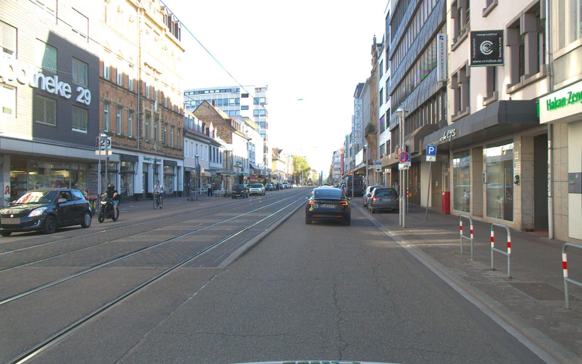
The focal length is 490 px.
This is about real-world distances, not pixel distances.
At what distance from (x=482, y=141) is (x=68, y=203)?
53.1 ft

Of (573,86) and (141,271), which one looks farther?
(573,86)

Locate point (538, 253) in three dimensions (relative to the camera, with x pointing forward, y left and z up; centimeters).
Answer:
(1112, -552, -162)

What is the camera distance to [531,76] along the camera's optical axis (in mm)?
15433

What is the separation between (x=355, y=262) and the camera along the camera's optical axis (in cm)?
1023

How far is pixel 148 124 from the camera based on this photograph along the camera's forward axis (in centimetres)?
4574

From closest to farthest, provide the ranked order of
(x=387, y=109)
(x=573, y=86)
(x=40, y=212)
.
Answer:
(x=573, y=86) < (x=40, y=212) < (x=387, y=109)

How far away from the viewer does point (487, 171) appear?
19566 mm

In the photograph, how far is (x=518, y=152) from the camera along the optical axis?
1628cm

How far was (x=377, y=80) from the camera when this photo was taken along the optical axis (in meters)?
61.3

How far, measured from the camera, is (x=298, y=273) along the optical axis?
868cm

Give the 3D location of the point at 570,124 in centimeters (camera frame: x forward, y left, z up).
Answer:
(1286, -722, 136)

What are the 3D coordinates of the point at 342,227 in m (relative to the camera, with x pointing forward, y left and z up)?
(19.11, -1.81, -1.79)

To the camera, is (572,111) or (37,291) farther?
(572,111)

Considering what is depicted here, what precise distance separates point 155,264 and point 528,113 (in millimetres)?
10885

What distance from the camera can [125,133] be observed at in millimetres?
40615

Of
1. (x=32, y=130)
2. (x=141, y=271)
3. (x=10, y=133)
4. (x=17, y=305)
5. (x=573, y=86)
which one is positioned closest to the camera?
(x=17, y=305)

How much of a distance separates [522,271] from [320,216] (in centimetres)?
1023

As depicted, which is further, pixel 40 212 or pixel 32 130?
pixel 32 130

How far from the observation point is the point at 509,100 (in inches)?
680

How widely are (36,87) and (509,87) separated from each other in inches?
994

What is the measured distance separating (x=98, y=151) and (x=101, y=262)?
2477 centimetres

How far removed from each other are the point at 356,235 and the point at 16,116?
20624 mm
